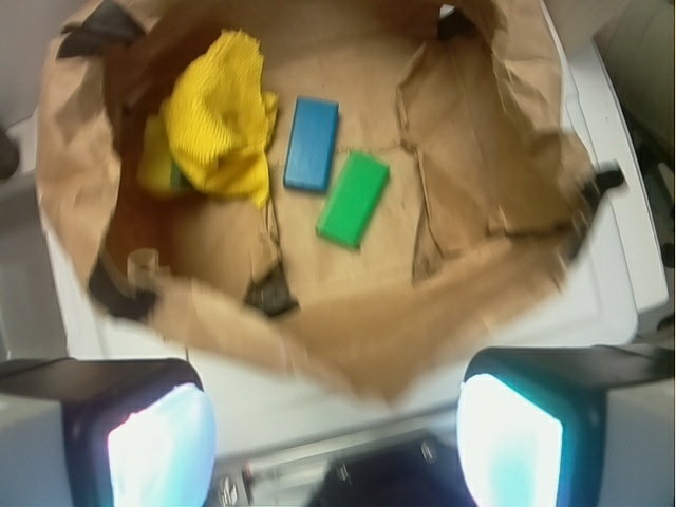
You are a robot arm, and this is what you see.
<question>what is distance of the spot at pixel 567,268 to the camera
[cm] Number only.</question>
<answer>11.6</answer>
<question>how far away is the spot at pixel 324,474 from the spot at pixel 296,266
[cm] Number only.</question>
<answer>13.8</answer>
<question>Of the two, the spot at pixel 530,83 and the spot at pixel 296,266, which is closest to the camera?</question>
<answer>spot at pixel 530,83</answer>
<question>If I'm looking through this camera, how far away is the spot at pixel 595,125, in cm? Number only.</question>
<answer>23.9</answer>
